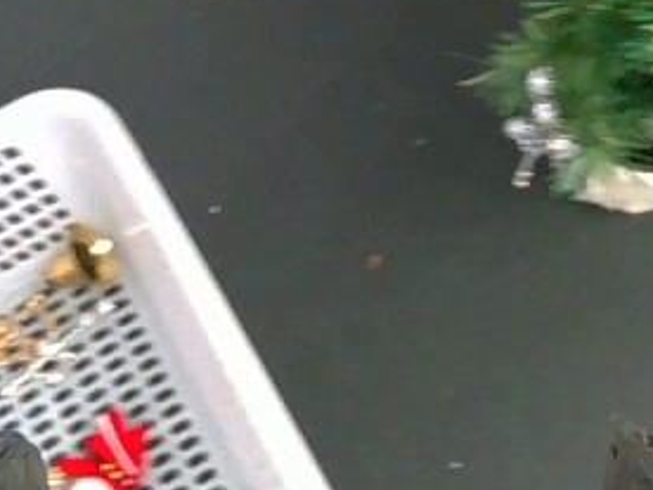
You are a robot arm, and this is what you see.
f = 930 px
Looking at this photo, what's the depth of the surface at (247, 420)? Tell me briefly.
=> 15.7 inches, roughly.
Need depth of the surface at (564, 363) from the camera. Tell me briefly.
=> The camera is 19.0 inches from the surface at (564, 363).
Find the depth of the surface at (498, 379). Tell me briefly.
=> I'd estimate 19.0 inches.
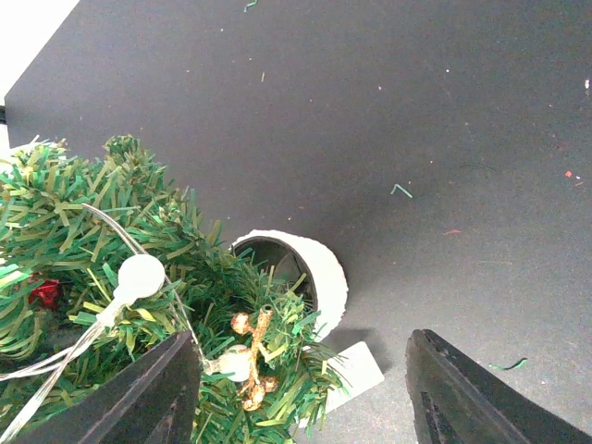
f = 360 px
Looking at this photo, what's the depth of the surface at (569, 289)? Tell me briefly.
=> 8.9 inches, roughly.
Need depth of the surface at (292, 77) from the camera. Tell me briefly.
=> The camera is 13.6 inches from the surface at (292, 77).
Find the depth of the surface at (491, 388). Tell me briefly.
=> I'd estimate 2.4 inches.
